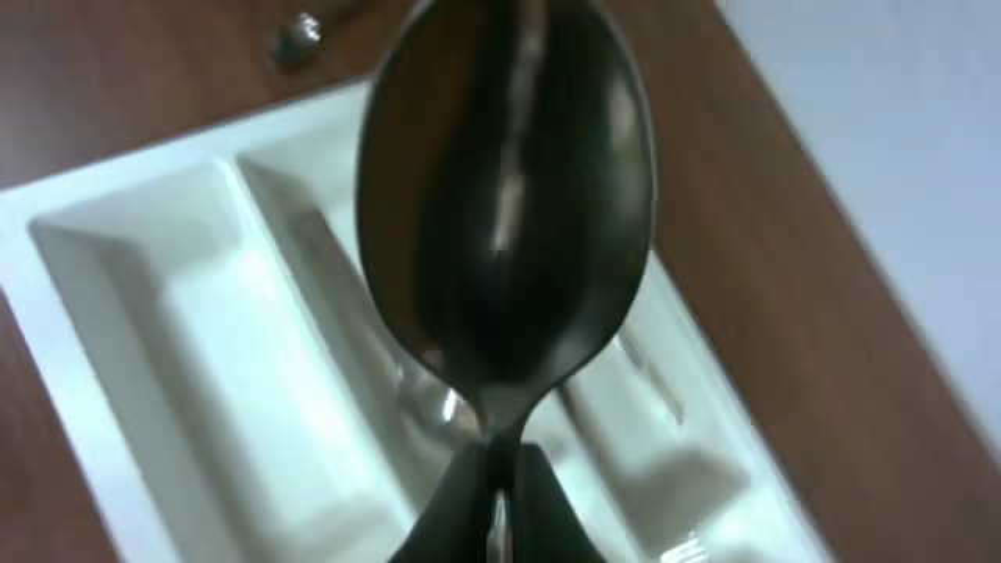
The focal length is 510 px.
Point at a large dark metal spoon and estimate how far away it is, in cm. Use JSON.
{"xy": [505, 161], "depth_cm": 8.0}
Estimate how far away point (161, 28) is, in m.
0.349
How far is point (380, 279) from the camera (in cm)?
8.4
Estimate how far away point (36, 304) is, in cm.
24.4
